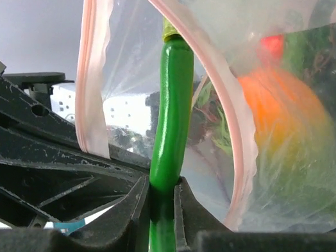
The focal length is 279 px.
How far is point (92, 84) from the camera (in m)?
0.147
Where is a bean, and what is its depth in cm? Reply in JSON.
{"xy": [171, 120], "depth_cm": 11.7}
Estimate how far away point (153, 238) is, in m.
0.129
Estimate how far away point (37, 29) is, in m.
0.573
